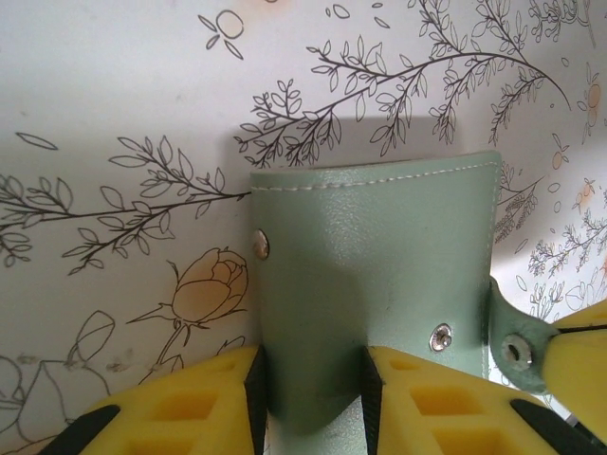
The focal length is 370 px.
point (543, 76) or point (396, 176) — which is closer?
point (396, 176)

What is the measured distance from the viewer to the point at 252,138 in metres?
0.09

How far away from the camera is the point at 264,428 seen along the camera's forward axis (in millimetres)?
88

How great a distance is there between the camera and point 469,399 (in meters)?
0.07

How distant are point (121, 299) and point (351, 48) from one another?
0.08 meters

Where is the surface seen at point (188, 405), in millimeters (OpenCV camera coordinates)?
(-23, 34, 71)

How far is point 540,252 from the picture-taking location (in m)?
0.17

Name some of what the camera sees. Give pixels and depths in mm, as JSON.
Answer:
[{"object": "card holder", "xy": [380, 246], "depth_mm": 86}]

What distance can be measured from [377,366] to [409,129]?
0.07m

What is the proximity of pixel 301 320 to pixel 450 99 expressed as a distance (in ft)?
0.29

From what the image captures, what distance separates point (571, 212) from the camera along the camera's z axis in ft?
0.60

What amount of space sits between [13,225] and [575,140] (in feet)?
0.70

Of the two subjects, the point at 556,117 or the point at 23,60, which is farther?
the point at 556,117

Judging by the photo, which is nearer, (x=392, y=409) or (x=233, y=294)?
(x=392, y=409)

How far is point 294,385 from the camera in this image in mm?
85

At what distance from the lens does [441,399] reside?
0.07 meters

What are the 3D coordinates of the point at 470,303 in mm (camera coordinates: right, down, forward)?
(49, 23, 110)

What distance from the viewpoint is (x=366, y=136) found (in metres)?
0.10
